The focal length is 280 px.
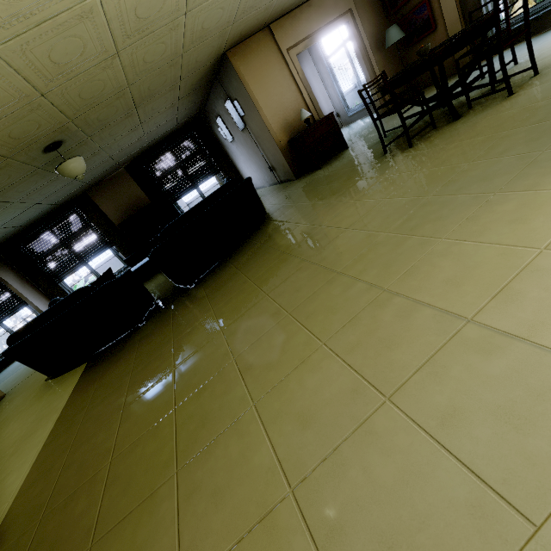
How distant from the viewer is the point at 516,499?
706 mm

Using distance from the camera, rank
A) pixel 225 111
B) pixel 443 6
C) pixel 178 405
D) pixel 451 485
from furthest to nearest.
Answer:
pixel 225 111, pixel 443 6, pixel 178 405, pixel 451 485

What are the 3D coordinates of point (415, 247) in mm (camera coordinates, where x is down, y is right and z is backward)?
(-183, 913, -1798)

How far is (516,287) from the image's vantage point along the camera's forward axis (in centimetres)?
118

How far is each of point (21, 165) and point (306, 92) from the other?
5.48m

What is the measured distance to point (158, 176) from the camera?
886 cm

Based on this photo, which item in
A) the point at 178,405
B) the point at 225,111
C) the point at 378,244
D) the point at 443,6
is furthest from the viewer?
the point at 225,111

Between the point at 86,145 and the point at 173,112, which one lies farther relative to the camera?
the point at 173,112

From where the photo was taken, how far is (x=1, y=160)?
386 centimetres

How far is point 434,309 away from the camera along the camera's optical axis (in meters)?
1.32

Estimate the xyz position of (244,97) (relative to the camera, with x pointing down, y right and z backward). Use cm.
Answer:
(-383, -68, -593)

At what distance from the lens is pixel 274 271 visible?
2791mm

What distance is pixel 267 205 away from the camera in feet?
19.5

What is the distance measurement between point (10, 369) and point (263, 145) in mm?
9164

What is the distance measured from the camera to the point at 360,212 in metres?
2.78

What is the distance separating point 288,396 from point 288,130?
20.0ft

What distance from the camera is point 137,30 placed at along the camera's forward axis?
3.19 m

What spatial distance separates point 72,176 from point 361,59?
658 cm

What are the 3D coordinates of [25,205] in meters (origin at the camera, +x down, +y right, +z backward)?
(-1.56, -5.56, -6.12)

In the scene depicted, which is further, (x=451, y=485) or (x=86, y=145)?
(x=86, y=145)

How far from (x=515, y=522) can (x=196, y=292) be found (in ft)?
11.4

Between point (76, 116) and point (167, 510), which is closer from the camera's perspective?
point (167, 510)

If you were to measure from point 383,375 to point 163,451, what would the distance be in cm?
131
